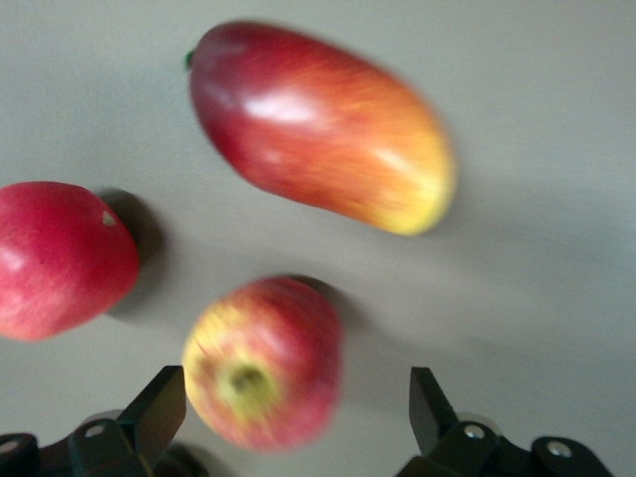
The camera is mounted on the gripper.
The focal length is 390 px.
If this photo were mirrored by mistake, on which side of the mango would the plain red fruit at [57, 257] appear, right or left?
right

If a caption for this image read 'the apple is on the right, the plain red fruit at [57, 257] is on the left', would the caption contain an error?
no

